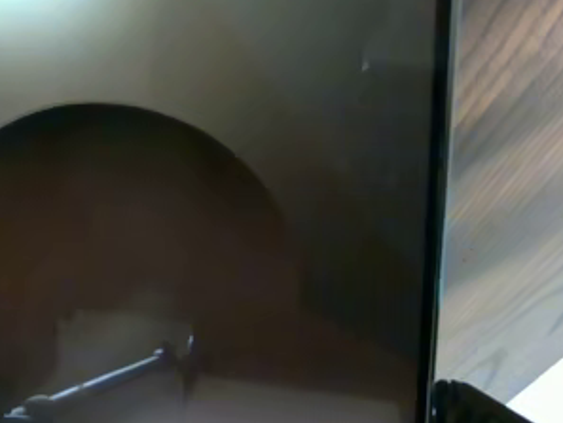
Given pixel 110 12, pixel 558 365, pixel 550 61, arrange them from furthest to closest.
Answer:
pixel 558 365, pixel 550 61, pixel 110 12

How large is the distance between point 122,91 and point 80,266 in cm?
2.3

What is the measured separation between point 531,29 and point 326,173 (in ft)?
0.666

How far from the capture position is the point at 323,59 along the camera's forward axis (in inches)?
2.83

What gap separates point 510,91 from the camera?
0.899ft

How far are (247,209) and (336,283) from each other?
15 mm

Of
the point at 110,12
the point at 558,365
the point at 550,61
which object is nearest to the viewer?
the point at 110,12

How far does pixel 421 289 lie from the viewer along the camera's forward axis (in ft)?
0.276

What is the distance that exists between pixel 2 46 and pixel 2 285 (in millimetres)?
30

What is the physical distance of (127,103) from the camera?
0.227 ft

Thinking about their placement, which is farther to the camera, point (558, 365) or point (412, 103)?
point (558, 365)

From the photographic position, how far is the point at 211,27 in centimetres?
6.8

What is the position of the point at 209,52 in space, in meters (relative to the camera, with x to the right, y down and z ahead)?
(-0.008, -0.018, 0.069)

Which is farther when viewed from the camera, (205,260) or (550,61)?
(550,61)

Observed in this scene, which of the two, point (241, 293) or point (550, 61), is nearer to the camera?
point (241, 293)

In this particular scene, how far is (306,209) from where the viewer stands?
77mm

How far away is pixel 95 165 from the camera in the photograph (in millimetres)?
71

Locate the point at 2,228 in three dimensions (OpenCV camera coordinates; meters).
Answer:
(-0.035, 0.002, 0.073)

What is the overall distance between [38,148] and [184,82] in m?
0.019

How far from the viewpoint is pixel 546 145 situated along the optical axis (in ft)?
1.038

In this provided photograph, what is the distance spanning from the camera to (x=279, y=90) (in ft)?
0.237

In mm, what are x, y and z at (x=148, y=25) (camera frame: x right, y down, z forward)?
(-15, -21, 67)
